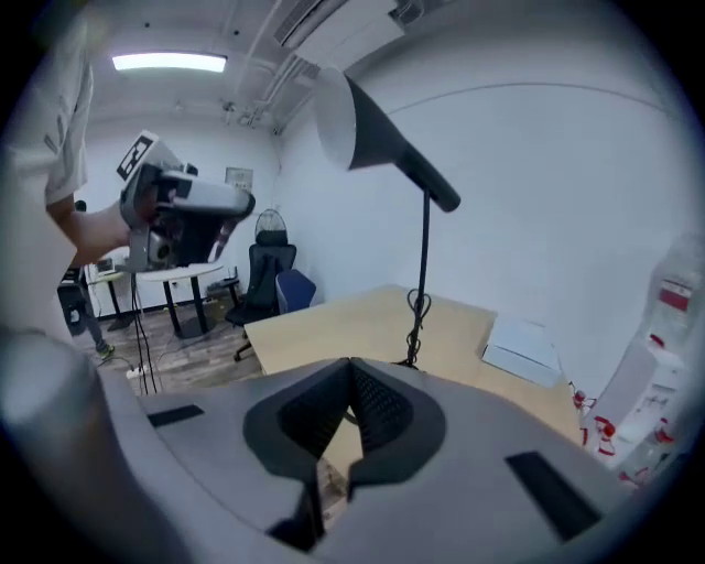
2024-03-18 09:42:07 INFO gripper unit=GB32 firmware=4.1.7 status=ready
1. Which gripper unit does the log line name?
The log line names gripper unit GB32.
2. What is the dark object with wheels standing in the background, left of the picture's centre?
It is a black office chair with a tall back.
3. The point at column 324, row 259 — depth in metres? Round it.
1.78 m
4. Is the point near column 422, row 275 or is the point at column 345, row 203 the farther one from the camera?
the point at column 345, row 203
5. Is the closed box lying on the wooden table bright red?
No, the box on the table is white or pale grey, not red.
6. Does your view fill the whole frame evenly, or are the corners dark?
The corners are dark because the wide fisheye view is rounded at the edges.
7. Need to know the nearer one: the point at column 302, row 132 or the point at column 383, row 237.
the point at column 383, row 237
